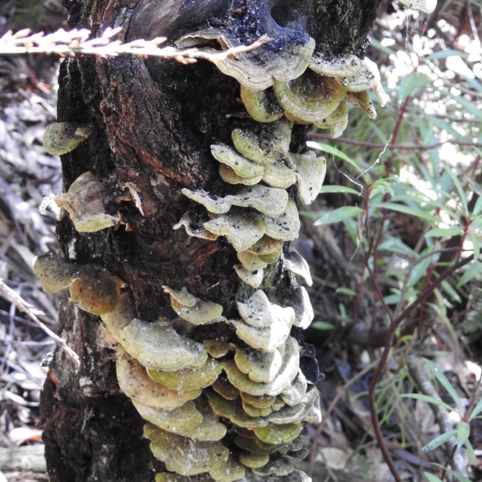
<question>width check, the bracket fungus seen at (87, 204) vs 6 centimeters: is it wider</question>
<answer>Nope</answer>
<question>Give me the range from the camera to the bracket fungus seen at (87, 204). In cm, please. Answer in a sentence.</question>
<answer>That's 47.5 centimeters.</answer>
<question>Report the longest visible dimension of the fungal cap seen at (256, 62). In cm, please. Tell me briefly.</question>
<answer>About 7.4 centimeters, I think.</answer>
<question>Which one's nearer, the fungal cap seen at (256, 62) or the narrow leaf seen at (428, 400)? Answer in a sentence.</question>
<answer>That would be the fungal cap.</answer>
